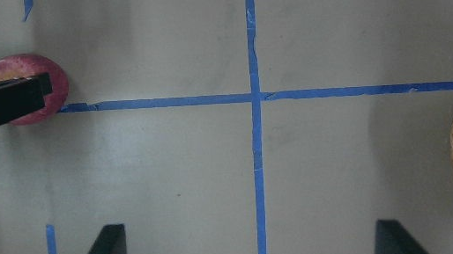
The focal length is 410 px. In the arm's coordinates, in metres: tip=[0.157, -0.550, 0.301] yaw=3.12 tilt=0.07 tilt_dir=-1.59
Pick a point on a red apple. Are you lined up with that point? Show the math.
Red apple: at (18, 66)
Where the gripper would land: (229, 124)
Offset right in the image ≈ -0.210 m
Offset up in the image ≈ 0.070 m
Image right, in the arm's axes = (cos(yaw), sin(yaw)) = (cos(3.12), sin(3.12)) = (-1.000, 0.022)
Image up, in the arm's axes = (-sin(yaw), cos(yaw)) = (-0.022, -1.000)
Move = offset right * image right + offset up * image up = -0.210 * (-1.000, 0.022) + 0.070 * (-0.022, -1.000) = (0.208, -0.075) m
New position = tip + move = (0.157, -0.550) + (0.208, -0.075) = (0.365, -0.625) m
Distance to move = sqrt(0.208^2 + (-0.075)^2) = 0.221 m
Lined up (within 0.02 m)? 0.221 >= 0.02, so no
